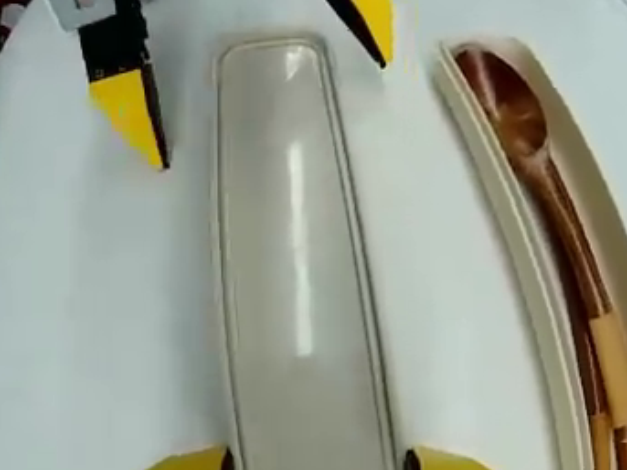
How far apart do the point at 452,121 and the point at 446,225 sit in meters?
0.05

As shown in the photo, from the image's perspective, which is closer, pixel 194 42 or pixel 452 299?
pixel 452 299

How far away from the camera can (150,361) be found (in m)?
0.12

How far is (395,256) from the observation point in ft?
0.45

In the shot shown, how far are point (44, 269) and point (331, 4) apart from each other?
165mm

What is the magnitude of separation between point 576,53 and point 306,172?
0.20m

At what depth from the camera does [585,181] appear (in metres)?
0.14

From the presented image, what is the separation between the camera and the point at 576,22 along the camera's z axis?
207 mm

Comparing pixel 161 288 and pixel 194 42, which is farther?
pixel 194 42

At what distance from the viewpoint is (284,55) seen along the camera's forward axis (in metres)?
0.18

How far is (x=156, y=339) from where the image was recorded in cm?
12.7

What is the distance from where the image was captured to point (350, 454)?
0.363ft

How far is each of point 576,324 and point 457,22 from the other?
174 millimetres

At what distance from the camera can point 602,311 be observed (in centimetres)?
11.6

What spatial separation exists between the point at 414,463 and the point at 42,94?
259 mm

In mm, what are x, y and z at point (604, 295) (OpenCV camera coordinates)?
(114, 20, 119)

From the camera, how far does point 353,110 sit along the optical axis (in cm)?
16.3

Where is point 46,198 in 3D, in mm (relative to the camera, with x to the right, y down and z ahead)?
(-126, -21, 151)

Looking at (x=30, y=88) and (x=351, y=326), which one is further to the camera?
(x=30, y=88)

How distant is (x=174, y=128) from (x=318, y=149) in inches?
2.59

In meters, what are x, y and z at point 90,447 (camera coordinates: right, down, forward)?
(-0.085, 0.077, 0.111)
